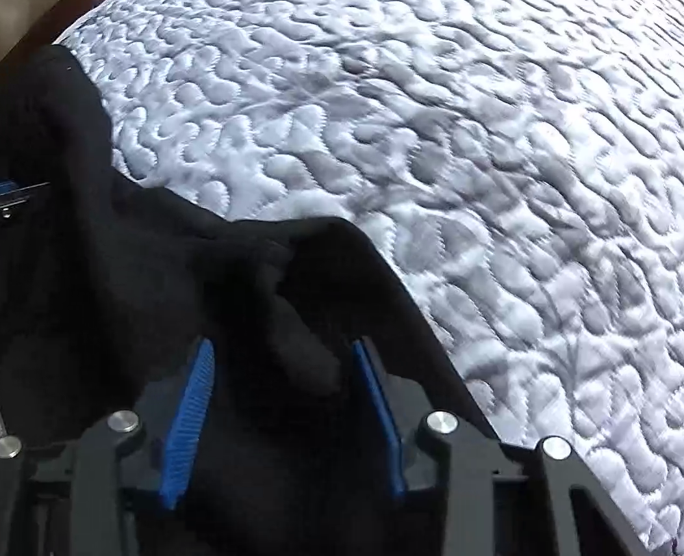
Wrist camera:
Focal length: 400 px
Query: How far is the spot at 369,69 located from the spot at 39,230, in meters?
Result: 0.200 m
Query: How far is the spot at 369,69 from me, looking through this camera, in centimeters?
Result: 19.9 cm
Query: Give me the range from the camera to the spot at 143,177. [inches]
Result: 8.0 in
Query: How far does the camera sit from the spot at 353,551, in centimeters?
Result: 11.7 cm
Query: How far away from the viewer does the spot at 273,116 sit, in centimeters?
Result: 20.1 cm
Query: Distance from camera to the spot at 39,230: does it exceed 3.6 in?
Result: yes
